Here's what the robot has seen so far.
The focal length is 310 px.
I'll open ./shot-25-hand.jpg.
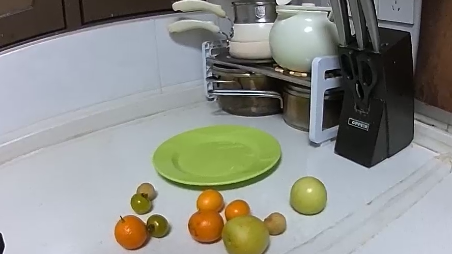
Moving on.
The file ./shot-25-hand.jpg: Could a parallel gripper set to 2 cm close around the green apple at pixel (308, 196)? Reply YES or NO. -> NO
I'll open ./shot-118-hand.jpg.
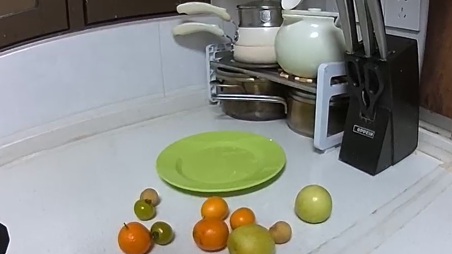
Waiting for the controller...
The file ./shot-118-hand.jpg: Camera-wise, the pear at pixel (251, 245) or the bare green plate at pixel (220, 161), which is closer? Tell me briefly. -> Going with the pear.
